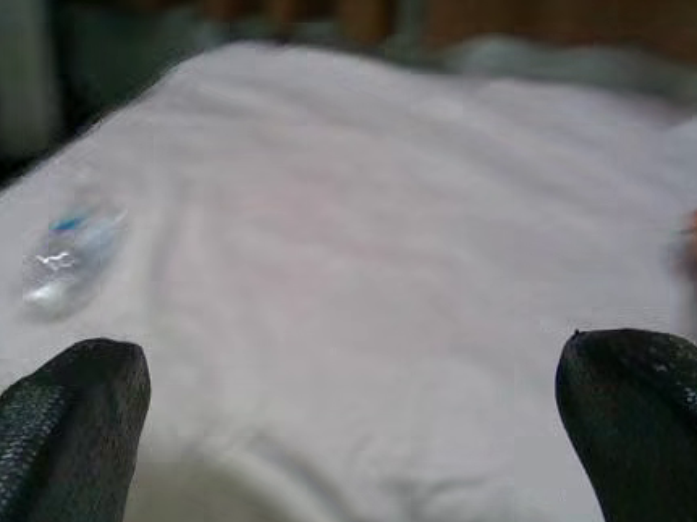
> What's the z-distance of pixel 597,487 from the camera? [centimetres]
9 cm.
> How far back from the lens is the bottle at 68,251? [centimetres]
60 cm.
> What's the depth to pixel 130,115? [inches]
38 in.
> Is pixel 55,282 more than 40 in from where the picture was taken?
Nope.
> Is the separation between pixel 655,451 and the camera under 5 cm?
Nope.
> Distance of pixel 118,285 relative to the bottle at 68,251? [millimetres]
56 mm.
